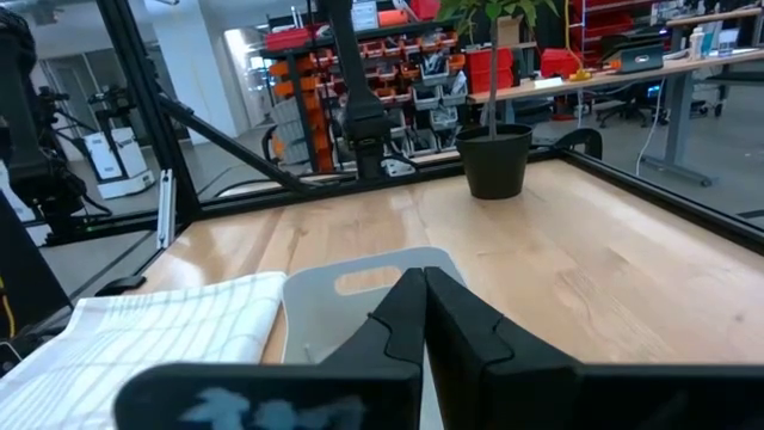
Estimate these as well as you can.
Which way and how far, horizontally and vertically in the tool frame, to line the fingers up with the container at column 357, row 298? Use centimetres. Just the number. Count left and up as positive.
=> (3.5, -13.6)
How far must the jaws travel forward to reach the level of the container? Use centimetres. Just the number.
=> 20.7
